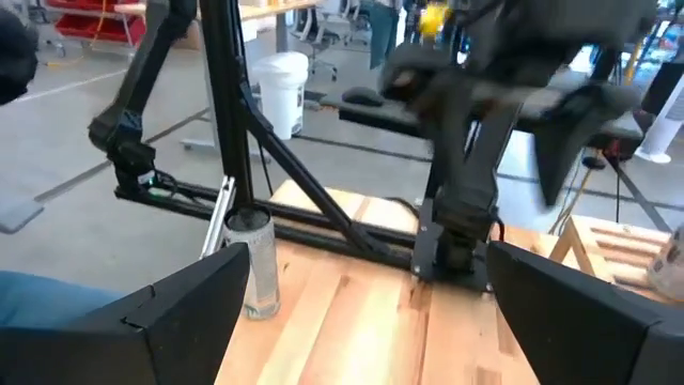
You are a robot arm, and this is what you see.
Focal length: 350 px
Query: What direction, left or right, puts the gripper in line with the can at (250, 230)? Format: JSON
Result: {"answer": "left"}
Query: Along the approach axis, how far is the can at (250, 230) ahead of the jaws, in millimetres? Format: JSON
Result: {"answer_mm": 252}
